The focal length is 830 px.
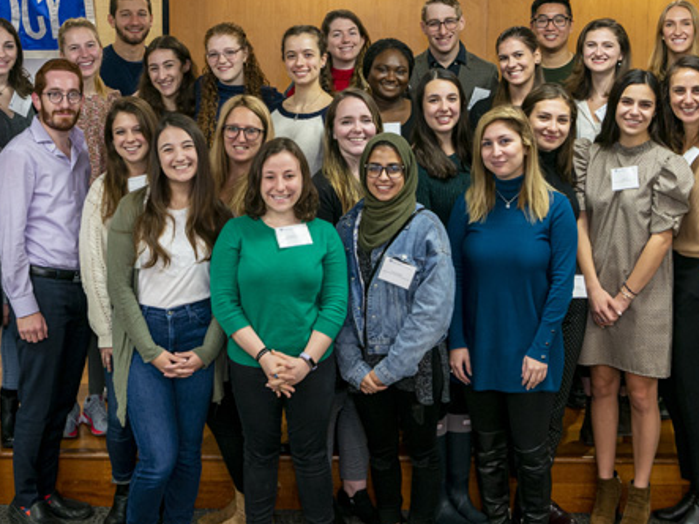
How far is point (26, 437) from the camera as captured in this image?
9.95ft

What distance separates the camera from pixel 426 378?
2.65 meters

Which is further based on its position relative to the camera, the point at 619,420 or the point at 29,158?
the point at 619,420

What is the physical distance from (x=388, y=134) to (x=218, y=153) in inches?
29.3

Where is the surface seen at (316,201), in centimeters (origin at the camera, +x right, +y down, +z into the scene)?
(-10, -19, 265)

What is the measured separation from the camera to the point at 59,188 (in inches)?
116

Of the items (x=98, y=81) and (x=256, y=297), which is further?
(x=98, y=81)

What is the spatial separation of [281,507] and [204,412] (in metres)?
0.84

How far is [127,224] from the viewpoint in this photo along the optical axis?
2.62 metres

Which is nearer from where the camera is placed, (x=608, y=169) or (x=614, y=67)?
(x=608, y=169)

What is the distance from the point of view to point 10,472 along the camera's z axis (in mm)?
3330

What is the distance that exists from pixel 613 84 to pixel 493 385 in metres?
1.31

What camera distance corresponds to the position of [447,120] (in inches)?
115

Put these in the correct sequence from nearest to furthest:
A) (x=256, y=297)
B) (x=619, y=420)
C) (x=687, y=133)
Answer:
(x=256, y=297) < (x=687, y=133) < (x=619, y=420)

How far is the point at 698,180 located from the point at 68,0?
4024 mm

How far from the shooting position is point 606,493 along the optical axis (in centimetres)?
312

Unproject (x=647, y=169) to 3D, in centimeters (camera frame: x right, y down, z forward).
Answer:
(103, -32, 286)

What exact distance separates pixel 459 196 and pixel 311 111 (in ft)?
2.72

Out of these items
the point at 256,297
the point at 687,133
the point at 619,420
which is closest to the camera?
the point at 256,297

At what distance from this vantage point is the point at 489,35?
18.5 ft

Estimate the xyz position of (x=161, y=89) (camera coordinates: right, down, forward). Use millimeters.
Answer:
(-803, -739, 3601)

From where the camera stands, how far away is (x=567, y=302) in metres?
2.64

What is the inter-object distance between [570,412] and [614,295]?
0.92 meters
